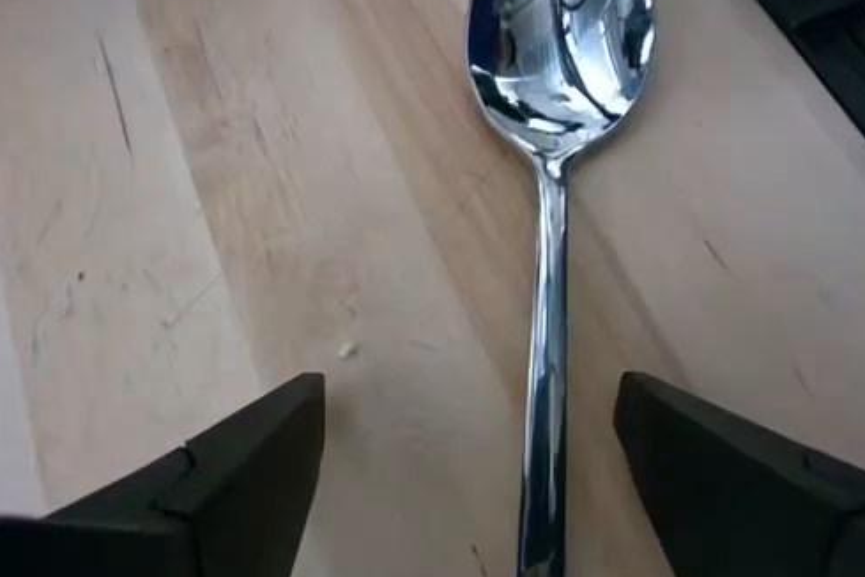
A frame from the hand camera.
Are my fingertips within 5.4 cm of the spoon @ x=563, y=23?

no

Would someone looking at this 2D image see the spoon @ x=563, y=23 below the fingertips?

no

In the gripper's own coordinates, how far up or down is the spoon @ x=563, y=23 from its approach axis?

up: 6.8 cm

